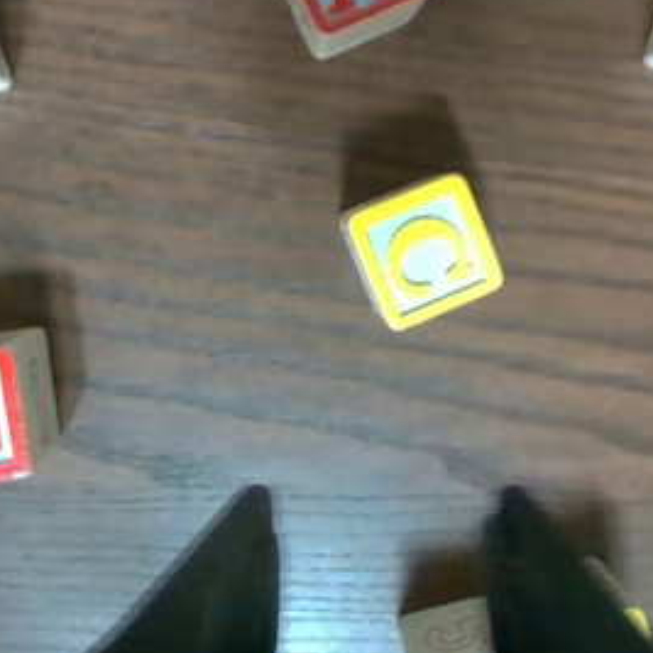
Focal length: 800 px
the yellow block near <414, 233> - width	3.1cm
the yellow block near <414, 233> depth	18.6cm
